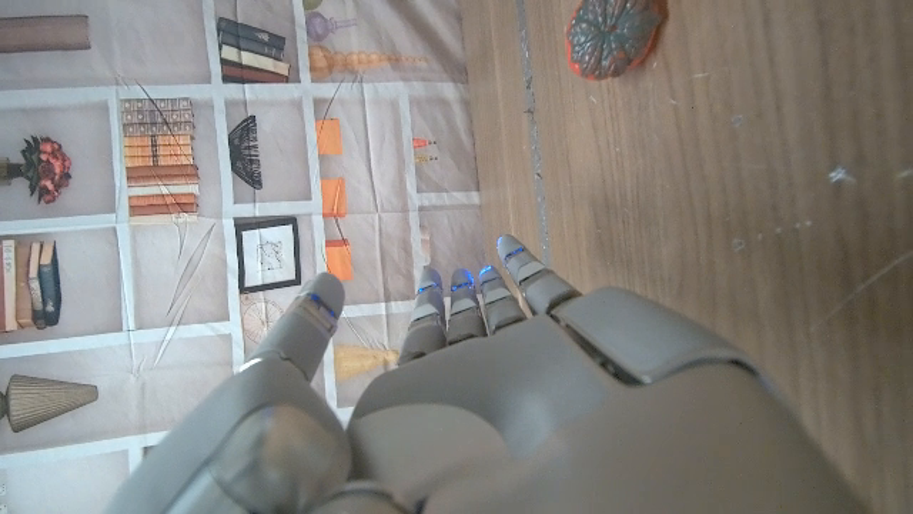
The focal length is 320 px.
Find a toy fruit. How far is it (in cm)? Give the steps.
Location: (615, 33)
Opposite edges: (567, 40), (655, 40)
Size in the image = 655 - 567 = 88 px
Physical size ≈ 4.1 cm
Depth = focal length · physical size / size in the image = 320 · 4.1 / 88 = 14.9 cm
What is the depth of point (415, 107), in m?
0.548
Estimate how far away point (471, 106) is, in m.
0.553
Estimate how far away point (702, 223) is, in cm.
14.3
